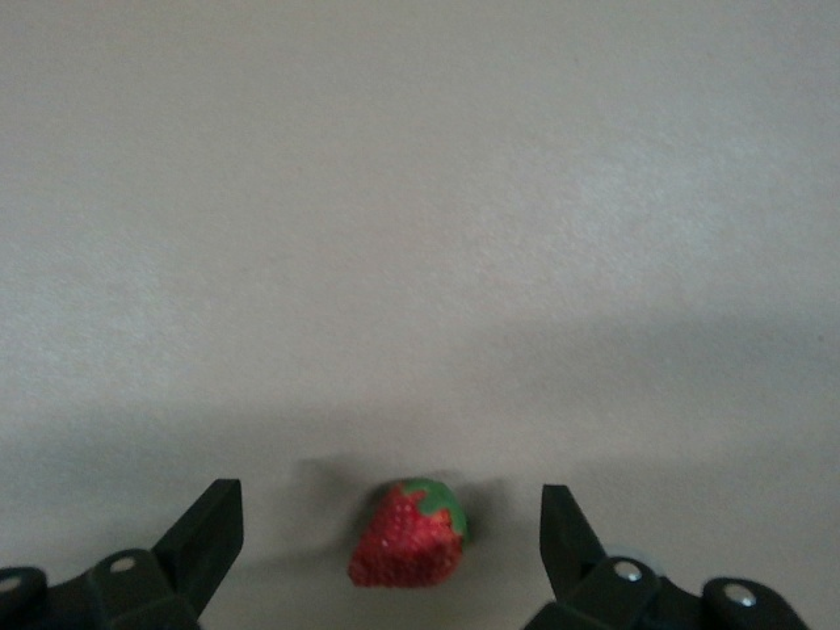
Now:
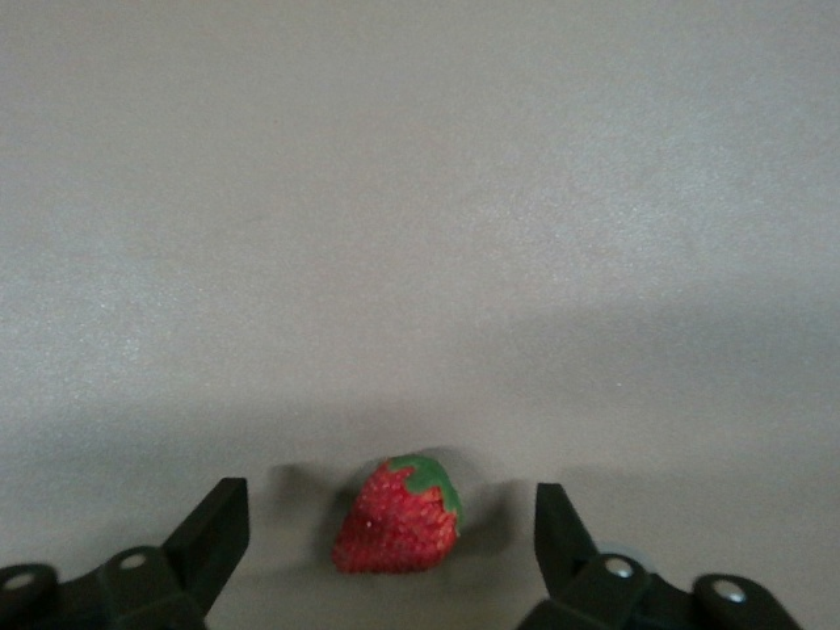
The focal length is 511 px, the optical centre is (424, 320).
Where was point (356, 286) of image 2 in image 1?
[372, 323]
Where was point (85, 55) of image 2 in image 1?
[128, 106]
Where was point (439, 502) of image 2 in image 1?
[447, 523]
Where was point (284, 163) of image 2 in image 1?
[308, 208]
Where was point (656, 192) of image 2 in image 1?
[647, 241]
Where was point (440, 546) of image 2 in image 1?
[448, 563]
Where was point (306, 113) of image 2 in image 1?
[329, 163]
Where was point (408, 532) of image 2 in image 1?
[420, 550]
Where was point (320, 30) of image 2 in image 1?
[344, 87]
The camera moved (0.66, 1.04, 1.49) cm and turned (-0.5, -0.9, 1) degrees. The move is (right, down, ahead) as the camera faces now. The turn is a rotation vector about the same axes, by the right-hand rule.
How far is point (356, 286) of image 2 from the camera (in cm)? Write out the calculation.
Match in image 1: (372, 323)
Lens distortion: small
Without the rotation = (372, 323) rotated by (0.5, 0.9, -1) degrees = (380, 319)
Shift in y = 319 − 286 = 33 px
Pixels from centre = 319 − 320 = -1 px
Depth = (focal length × move down − pixels from centre × move ahead) / shift = (511 × 1.04 − (-1) × 1.49) / 33 = (531.44 − (-1.49)) / 33 = 532.93 / 33 = 16.1 cm
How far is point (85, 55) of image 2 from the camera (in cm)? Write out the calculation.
Match in image 1: (128, 106)
Lens distortion: small
Without the rotation = (128, 106) rotated by (0.5, 0.9, -1) degrees = (134, 108)
Shift in y = 108 − 55 = 53 px
Pixels from centre = 108 − 320 = -212 px
Depth = (focal length × move down − pixels from centre × move ahead) / shift = (511 × 1.04 − (-212) × 1.49) / 53 = (531.44 − (-315.88)) / 53 = 847.32 / 53 = 16.0 cm
